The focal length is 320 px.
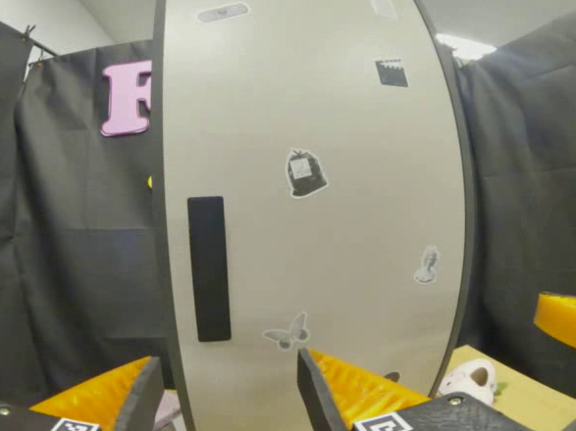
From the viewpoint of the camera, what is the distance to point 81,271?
0.912m

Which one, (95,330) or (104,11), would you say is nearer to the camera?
(95,330)

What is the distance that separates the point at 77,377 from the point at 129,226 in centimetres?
77.3

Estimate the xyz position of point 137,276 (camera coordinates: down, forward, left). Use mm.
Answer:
(248, 961, 499)

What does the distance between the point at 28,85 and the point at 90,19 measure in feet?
6.440

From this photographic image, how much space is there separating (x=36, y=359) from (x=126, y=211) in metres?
0.820

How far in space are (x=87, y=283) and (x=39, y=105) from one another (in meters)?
0.871

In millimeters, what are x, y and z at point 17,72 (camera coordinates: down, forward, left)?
(-707, 847, 1155)

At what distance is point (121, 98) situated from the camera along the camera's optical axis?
3.315 ft

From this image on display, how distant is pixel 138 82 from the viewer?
102.0cm

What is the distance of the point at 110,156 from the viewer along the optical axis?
99.3 cm

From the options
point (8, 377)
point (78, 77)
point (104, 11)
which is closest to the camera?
point (8, 377)

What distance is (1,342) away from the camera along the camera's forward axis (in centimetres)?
67.6

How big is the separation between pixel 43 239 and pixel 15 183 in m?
0.290

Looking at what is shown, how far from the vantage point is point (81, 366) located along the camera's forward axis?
0.897m

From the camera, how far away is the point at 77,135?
0.963 m

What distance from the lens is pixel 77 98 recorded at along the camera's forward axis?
38.09 inches

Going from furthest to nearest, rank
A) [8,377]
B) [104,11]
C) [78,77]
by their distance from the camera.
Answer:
[104,11]
[78,77]
[8,377]

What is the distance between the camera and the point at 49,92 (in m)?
0.948

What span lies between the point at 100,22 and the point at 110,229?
2.857 metres

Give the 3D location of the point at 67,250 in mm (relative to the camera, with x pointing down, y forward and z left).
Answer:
(159, 901, 765)

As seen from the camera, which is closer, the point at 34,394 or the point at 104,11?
the point at 34,394

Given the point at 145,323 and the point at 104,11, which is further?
the point at 104,11
